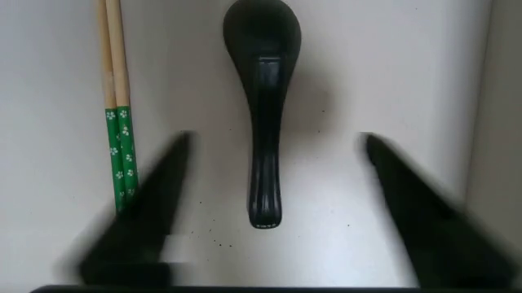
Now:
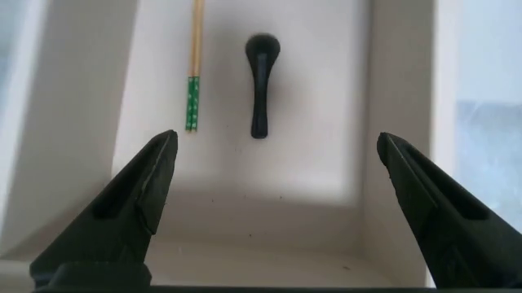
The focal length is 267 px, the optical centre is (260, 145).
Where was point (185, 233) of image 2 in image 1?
out of view
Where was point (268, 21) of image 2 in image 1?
out of view
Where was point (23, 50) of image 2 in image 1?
out of view
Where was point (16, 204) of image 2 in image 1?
out of view
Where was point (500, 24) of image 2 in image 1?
out of view
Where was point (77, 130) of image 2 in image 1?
out of view
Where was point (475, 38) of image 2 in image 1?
out of view
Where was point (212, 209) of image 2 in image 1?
out of view
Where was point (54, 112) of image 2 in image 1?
out of view
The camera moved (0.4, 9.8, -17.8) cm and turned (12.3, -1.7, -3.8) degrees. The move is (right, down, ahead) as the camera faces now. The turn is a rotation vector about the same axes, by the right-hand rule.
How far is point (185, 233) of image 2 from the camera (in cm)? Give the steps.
Match in image 1: out of view, so can't triangulate
Depth by eye ≈ 36.0 cm
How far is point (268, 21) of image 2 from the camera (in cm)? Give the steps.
Match in image 1: out of view, so can't triangulate
Depth by eye ≈ 38.2 cm
